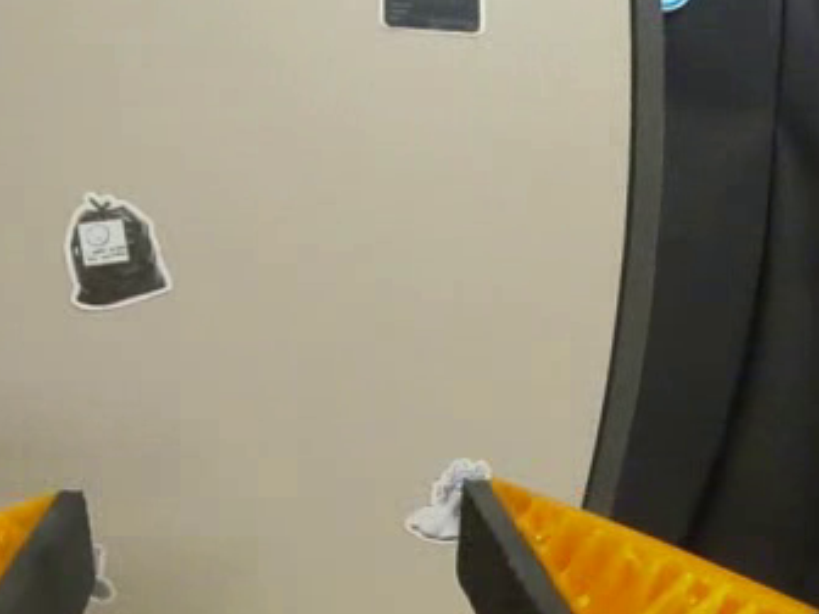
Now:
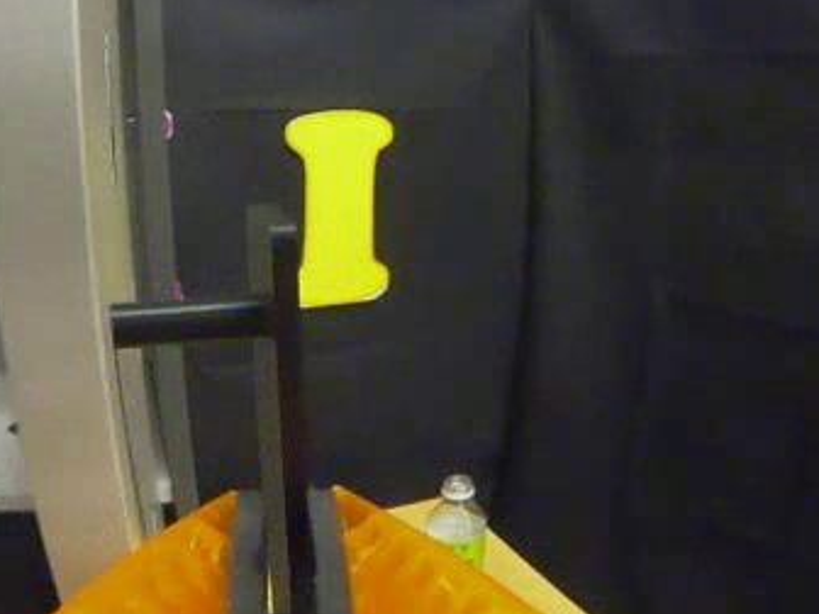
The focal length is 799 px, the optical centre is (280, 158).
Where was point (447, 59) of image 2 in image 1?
[702, 182]
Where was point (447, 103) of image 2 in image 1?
[689, 229]
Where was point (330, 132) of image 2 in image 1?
hidden
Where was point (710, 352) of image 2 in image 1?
out of view
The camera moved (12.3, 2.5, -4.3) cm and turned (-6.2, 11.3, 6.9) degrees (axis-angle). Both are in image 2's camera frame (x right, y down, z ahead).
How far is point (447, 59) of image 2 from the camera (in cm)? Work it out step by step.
Same point in image 1: (702, 182)
Lens distortion: too large to triangulate
Estimated depth: about 114.0 cm
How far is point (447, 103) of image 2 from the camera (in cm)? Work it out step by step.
Same point in image 1: (689, 229)
Lens distortion: too large to triangulate
Estimated depth: about 114.6 cm
